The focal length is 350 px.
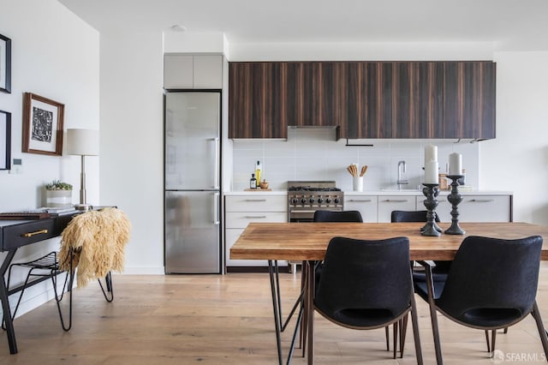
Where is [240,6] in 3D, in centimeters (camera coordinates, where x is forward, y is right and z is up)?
(339, -32, 168)

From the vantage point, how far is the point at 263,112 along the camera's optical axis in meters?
4.17

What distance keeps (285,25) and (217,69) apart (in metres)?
0.88

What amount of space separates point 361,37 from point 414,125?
120cm

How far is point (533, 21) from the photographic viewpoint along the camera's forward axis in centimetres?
370

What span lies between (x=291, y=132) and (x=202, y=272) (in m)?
2.04

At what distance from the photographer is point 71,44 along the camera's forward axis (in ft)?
11.4

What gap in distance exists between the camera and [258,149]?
461 centimetres

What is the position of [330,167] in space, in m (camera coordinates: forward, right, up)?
(4.61, 0.73, 0.20)

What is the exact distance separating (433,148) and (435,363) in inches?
49.5

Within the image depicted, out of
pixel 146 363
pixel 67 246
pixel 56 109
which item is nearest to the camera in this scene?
pixel 146 363

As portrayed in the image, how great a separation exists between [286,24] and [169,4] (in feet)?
3.94

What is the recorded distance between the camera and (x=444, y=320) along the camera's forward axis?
8.77ft

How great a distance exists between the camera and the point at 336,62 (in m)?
4.16

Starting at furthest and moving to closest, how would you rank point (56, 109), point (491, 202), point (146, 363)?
point (491, 202), point (56, 109), point (146, 363)

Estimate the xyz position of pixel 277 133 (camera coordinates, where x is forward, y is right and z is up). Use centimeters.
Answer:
(417, 5, 58)

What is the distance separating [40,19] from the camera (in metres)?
3.01

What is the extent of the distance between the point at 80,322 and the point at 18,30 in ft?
7.57

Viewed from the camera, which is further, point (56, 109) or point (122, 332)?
point (56, 109)

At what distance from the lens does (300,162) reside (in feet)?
15.1

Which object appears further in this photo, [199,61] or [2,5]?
[199,61]

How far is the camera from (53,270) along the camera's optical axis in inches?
102

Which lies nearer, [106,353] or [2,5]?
[106,353]
